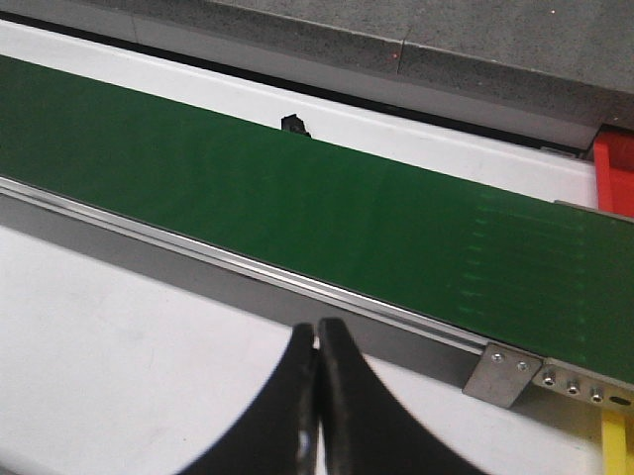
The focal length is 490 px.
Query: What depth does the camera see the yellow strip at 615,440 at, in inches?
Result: 12.1 in.
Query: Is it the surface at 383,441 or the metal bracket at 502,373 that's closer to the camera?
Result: The surface at 383,441.
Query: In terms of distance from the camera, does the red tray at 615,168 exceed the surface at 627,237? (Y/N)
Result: Y.
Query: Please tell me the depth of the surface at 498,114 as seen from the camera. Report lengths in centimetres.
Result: 54.9 cm.
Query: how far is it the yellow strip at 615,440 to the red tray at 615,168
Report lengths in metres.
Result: 0.332 m.
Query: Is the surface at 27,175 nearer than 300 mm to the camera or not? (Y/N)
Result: N.
